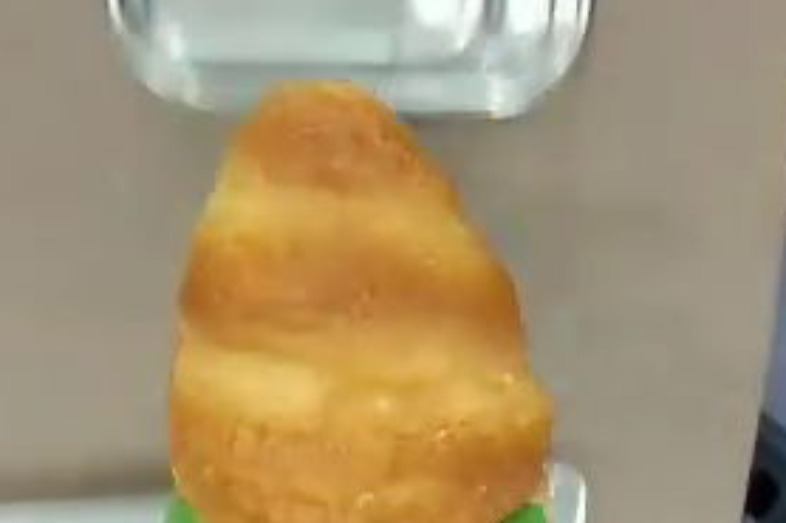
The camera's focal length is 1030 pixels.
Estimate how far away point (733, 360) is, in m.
0.372
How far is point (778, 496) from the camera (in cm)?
112.2
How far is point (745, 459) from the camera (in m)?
0.385
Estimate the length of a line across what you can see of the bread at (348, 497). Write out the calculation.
Actual span: about 4.3 cm
Edges: (188, 497), (530, 497)
Span in pixels = 530 - 188 = 342 px
